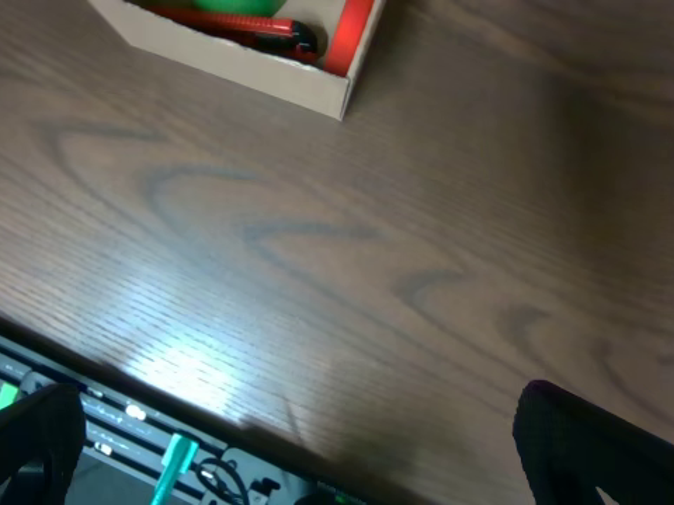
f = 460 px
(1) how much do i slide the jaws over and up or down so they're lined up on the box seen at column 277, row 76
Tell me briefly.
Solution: It needs 0.6 inches to the left and 2.0 inches up.
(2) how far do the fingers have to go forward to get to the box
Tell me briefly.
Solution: Around 10.5 inches forward.
